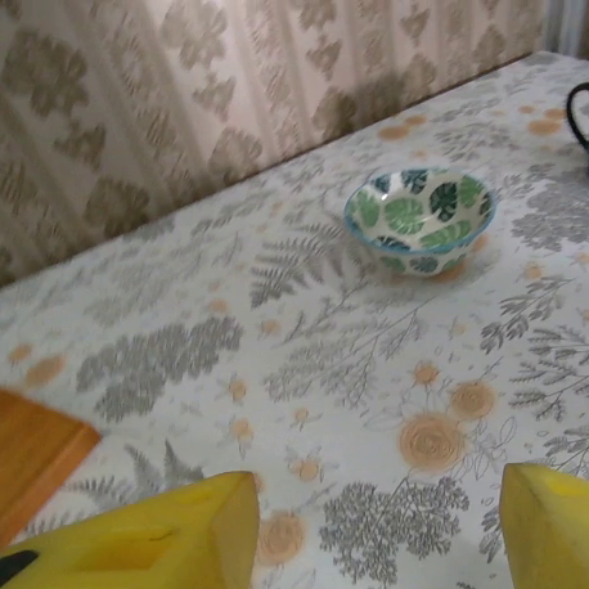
If you faced the camera, which of your ears, right or left, would be nearer to the patterned bowl @ [419, 219]? left
Suppose two copies of the patterned bowl @ [419, 219] slid sideways at the same speed in opposite directions. Which way, left or right, is the one that exits the photo last going? left
Facing the lens head-on, would the wooden board @ [5, 463] be off to your left or right? right
Which side of the image centre is crowded by the wooden board @ [5, 463], left or right? left
